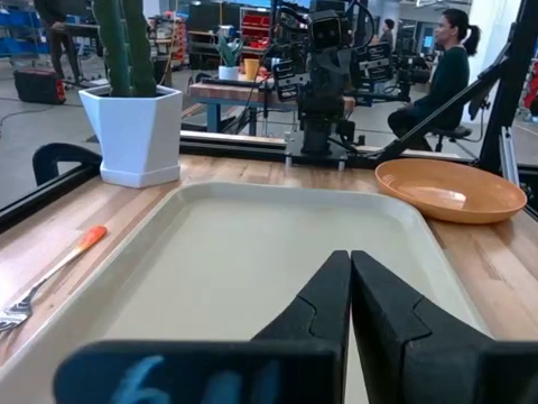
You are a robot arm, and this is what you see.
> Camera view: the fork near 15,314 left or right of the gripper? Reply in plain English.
Left, judging by the image.
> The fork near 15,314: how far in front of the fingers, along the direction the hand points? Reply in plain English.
16.3 centimetres along the approach axis.
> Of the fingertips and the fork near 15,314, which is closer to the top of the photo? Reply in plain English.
The fingertips are nearer the top of the photo than the fork near 15,314.
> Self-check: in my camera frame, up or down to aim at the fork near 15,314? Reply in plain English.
Looks like down.
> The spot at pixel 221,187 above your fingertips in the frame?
Yes.
